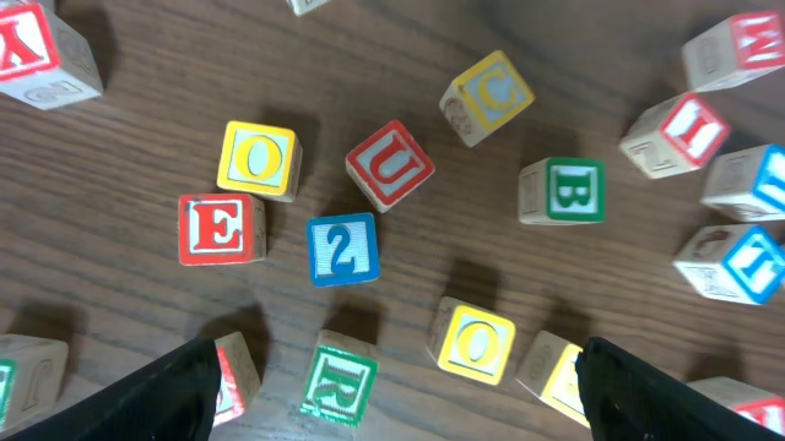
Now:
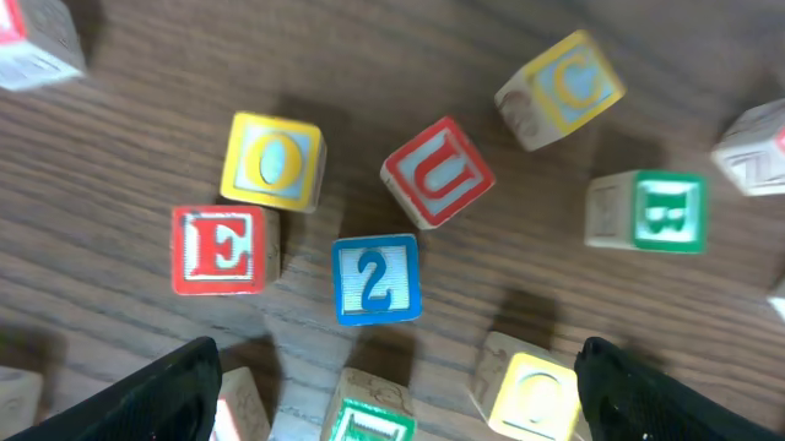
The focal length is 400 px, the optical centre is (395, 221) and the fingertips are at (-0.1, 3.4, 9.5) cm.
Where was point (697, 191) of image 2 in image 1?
[595, 173]
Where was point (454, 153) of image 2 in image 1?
[401, 147]
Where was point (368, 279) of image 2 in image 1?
[336, 249]
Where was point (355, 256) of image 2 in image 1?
[324, 231]
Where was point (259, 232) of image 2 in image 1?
[248, 214]
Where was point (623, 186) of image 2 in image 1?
[541, 171]
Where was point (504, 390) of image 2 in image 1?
[449, 335]
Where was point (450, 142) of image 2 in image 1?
[398, 139]
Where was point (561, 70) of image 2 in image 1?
[484, 81]
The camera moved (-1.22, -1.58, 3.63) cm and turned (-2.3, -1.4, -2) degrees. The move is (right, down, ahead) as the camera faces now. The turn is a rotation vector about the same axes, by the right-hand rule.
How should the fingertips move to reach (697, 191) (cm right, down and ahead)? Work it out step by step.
Same point in image 1: (595, 173)
Lens distortion: small
Without the rotation = (595, 173) rotated by (2.3, 1.4, 2) degrees = (610, 163)
Parallax in x = 610 - 697 = -87 px
Pixels from centre = 610 - 395 = 215 px
Depth = (focal length * move right - pixels from centre * move ahead) / parallax = (400 * (-1.22) - 215 * 3.63) / (-87) = (-488 - 780.45) / (-87) = -1268.45 / (-87) = 14.6 cm
Right of the camera ~ 11.2 cm
Down from the camera ~ -1.1 cm
From the fingertips = (right, down, depth) - fingertips = (11.2, -1.1, 14.6) - (-0.1, 3.4, 9.5) = (11.3, -4.5, 5.1) cm
Between the fingers? no
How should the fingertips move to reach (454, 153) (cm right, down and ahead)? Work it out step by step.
Same point in image 1: (401, 147)
Lens distortion: small
Without the rotation = (401, 147) rotated by (2.3, 1.4, 2) degrees = (414, 131)
Parallax in x = 414 - 454 = -40 px
Pixels from centre = 414 - 395 = 19 px
Depth = (focal length * move right - pixels from centre * move ahead) / parallax = (400 * (-1.22) - 19 * 3.63) / (-40) = (-488 - 68.97) / (-40) = -556.97 / (-40) = 13.9 cm
Right of the camera = (x - centre x) * depth / focal length = (454 - 395) * 13.9 / 400 = 2.1 cm
Down from the camera = (y - centre y) * depth / focal length = (153 - 221) * 13.9 / 400 = -2.4 cm
From the fingertips = (right, down, depth) - fingertips = (2.1, -2.4, 13.9) - (-0.1, 3.4, 9.5) = (2.2, -5.8, 4.4) cm
Between the fingers? no
